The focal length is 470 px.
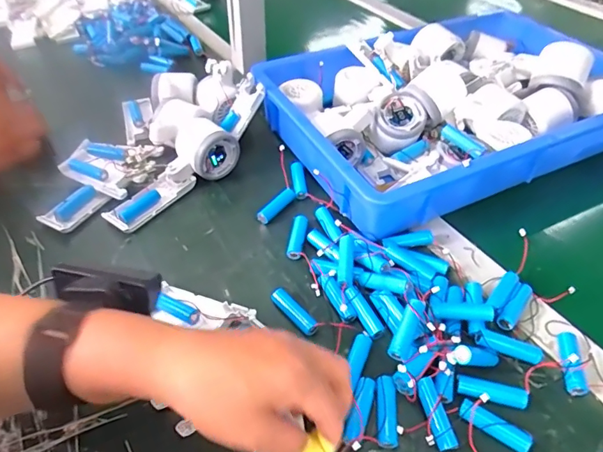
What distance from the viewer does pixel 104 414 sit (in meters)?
0.350

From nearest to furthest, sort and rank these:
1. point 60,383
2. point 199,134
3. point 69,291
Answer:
1. point 60,383
2. point 69,291
3. point 199,134

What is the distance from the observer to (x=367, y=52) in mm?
588

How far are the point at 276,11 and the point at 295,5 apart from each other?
0.057 meters

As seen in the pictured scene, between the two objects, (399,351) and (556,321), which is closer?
(399,351)

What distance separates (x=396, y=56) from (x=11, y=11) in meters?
0.750

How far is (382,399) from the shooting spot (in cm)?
35.5

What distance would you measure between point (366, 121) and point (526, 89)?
0.723ft

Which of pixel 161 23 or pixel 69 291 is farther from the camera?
pixel 161 23

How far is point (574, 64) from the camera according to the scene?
1.819 ft

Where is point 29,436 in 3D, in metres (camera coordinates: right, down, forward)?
(-0.201, 0.156, 0.337)

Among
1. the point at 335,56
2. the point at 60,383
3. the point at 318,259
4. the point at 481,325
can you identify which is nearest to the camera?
the point at 60,383

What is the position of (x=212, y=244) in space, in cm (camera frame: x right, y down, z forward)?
(-9.2, 2.0, 47.8)

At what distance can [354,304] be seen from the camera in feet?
1.357

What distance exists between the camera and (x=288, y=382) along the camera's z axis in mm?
268

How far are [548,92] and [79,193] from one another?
0.551 meters

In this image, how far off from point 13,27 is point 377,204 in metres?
0.796

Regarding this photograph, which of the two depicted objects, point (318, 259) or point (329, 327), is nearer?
point (329, 327)

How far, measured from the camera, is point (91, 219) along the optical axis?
49.7cm

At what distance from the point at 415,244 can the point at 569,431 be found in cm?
19.5

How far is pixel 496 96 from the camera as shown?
54.3 centimetres

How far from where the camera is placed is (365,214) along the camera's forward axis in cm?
45.2

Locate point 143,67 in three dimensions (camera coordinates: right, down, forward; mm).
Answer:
(-243, -243, 705)
